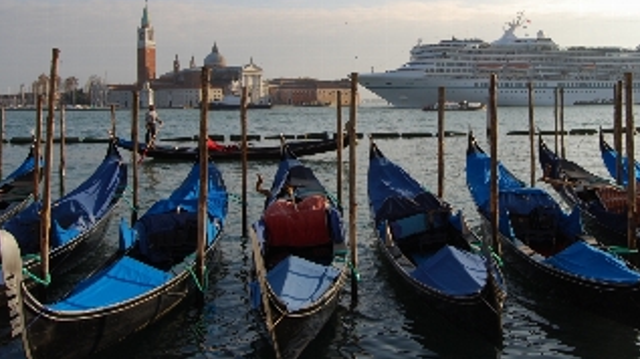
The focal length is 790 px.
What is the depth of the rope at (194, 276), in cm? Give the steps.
Opposite edges: (188, 267), (207, 288)
Physical size ≈ 26.0 cm
Size in the image = sqrt((207 - 188)^2 + (288 - 267)^2) = 28 px
Distance = focal length * physical size / size in the image = 790 * 26.0 / 28 = 733.6 cm
